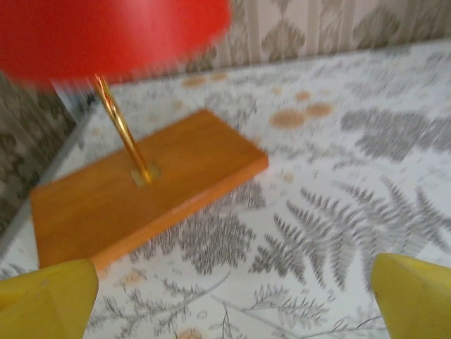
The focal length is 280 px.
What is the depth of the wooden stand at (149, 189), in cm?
24.9
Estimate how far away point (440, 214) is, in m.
0.21
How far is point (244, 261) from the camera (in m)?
0.21
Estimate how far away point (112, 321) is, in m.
0.19
